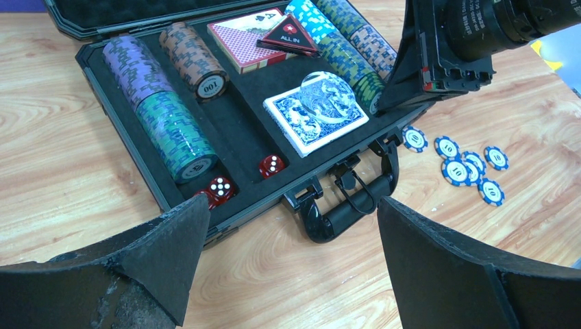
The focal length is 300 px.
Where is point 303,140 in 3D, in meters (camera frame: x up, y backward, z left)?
(0.024, -0.270, -0.007)

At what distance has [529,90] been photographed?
534 mm

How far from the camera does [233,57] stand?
29.0cm

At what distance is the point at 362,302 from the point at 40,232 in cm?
28.1

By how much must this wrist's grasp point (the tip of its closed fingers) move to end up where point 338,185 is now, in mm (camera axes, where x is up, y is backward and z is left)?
(-1, -150, -45)

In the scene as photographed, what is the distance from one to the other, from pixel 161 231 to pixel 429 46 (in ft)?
0.805

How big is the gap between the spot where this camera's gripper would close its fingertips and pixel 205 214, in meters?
0.043

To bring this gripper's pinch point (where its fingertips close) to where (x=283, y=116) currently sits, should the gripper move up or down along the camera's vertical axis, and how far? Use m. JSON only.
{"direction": "up", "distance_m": 0.064}

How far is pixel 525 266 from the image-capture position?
0.067 m

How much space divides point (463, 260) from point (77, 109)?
0.342m

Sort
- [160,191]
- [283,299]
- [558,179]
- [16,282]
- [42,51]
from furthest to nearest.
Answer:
[558,179] → [42,51] → [283,299] → [160,191] → [16,282]

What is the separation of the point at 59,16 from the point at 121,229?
18.9cm

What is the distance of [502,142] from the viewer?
1.452 feet

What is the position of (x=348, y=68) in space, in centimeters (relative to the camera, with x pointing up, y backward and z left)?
(10.8, -32.3, -5.7)

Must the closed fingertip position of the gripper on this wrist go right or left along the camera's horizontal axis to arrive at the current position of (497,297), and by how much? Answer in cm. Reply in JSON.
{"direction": "right", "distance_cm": 4.5}

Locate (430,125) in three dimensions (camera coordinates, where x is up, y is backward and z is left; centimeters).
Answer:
(5.9, -41.5, -19.0)

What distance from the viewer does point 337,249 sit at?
0.970 feet

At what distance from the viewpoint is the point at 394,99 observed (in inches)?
11.81

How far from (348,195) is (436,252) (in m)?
0.223

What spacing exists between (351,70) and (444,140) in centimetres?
18.1

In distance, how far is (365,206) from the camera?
0.302m

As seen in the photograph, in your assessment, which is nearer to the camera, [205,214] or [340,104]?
[205,214]

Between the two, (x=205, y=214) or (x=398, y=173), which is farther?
(x=398, y=173)

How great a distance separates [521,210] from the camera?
0.390 meters

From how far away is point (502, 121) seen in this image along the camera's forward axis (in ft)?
1.531

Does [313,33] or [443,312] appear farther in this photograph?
[313,33]

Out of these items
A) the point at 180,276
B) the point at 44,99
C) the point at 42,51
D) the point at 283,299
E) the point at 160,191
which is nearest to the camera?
the point at 180,276
